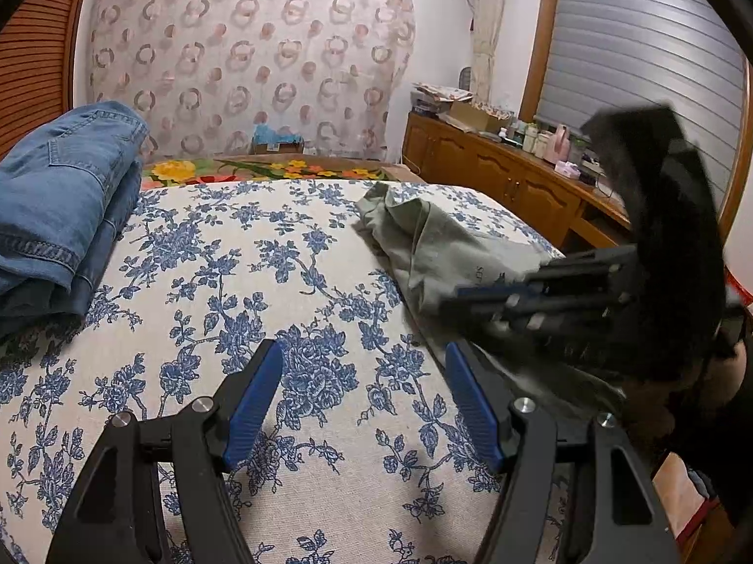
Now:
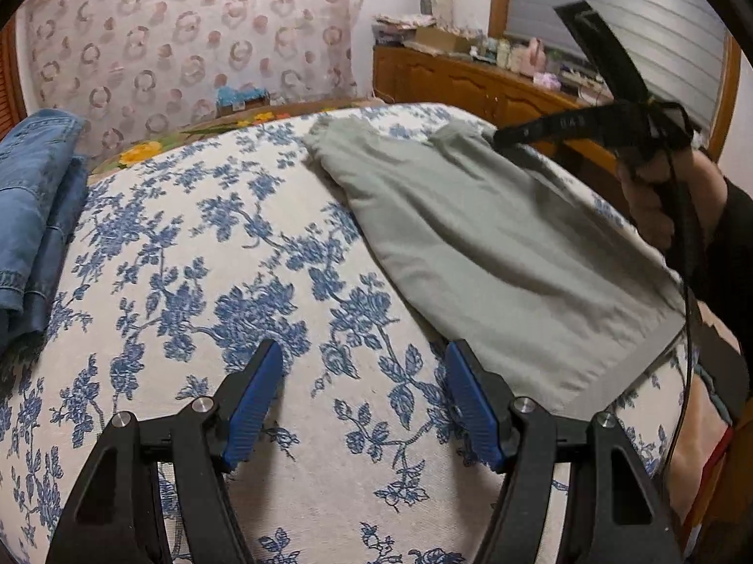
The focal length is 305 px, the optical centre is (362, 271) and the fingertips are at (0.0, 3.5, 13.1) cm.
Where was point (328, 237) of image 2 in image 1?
[374, 298]
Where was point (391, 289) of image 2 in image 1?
[426, 349]
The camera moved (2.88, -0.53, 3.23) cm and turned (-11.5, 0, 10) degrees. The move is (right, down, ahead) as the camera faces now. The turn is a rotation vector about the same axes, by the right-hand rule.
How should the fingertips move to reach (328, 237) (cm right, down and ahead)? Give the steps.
In image 1: (374, 298)
Lens distortion: small
Corrected for the turn = (374, 298) rotated by (11.5, 0, -10) degrees = (373, 234)
Shift in x = 373 − 328 = 45 px
Pixels from centre = 373 − 362 = 11 px
Depth = (focal length × move right − pixels from centre × move ahead) ÷ shift = (305 × 2.88 − 11 × 3.23) ÷ 45 = (878.4 − 35.53) ÷ 45 = 842.87 ÷ 45 = 18.7 cm
Right of the camera = (x − centre x) × depth ÷ focal length = (328 − 362) × 18.7 ÷ 305 = -2.1 cm
Down from the camera = (y − centre y) × depth ÷ focal length = (237 − 271) × 18.7 ÷ 305 = -2.1 cm
Offset = (right, down, depth) − fingertips = (-2.1, -2.1, 18.7) − (0.0, 3.5, 13.1) = (-2.1, -5.6, 5.6) cm
If I closed now, would that point be between the fingertips? no
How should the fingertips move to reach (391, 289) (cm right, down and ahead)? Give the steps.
In image 1: (426, 349)
Lens distortion: small
Corrected for the turn = (426, 349) rotated by (11.5, 0, -10) degrees = (431, 275)
Shift in x = 431 − 391 = 40 px
Pixels from centre = 431 − 362 = 69 px
Depth = (focal length × move right − pixels from centre × move ahead) ÷ shift = (305 × 2.88 − 69 × 3.23) ÷ 40 = (878.4 − 222.87) ÷ 40 = 655.53 ÷ 40 = 16.4 cm
Right of the camera = (x − centre x) × depth ÷ focal length = (391 − 362) × 16.4 ÷ 305 = 1.6 cm
Down from the camera = (y − centre y) × depth ÷ focal length = (289 − 271) × 16.4 ÷ 305 = 1.0 cm
Offset = (right, down, depth) − fingertips = (1.6, 1.0, 16.4) − (0.0, 3.5, 13.1) = (1.6, -2.5, 3.3) cm
If I closed now, would that point be between the fingertips? no
